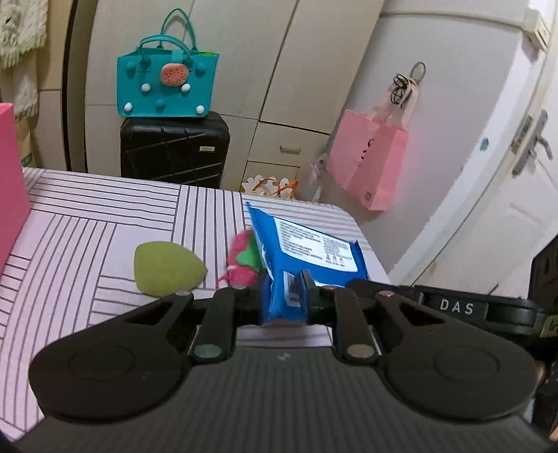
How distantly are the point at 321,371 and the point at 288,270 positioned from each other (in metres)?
0.110

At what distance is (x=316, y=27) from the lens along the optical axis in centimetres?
78.7

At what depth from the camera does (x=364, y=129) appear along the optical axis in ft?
2.655

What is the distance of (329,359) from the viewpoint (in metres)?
0.058

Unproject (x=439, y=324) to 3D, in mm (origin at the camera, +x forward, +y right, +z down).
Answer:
(66, 50, 34)

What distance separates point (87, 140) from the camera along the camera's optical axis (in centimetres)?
78.0

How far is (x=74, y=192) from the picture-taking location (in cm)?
21.0

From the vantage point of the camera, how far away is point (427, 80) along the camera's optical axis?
2.080ft

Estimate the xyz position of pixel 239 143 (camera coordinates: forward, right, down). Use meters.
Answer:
(1.037, -0.173, -0.295)

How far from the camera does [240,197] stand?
30.0 centimetres

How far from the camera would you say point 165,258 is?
0.162 metres

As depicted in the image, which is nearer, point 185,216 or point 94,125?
point 185,216

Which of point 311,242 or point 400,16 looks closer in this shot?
point 311,242

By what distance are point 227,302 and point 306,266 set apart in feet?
0.311

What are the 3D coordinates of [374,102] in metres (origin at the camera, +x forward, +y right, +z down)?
(0.885, 0.356, -0.431)

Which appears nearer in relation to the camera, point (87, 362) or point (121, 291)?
point (87, 362)

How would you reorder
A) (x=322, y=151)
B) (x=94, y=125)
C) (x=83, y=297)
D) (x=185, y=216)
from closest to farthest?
1. (x=83, y=297)
2. (x=185, y=216)
3. (x=94, y=125)
4. (x=322, y=151)

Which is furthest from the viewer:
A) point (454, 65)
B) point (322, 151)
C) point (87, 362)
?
point (322, 151)

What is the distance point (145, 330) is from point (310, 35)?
3.404 ft

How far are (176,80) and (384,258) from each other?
32.44 inches

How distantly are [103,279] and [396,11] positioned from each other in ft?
4.000

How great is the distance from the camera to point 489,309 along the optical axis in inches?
3.94

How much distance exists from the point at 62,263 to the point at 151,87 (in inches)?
25.89
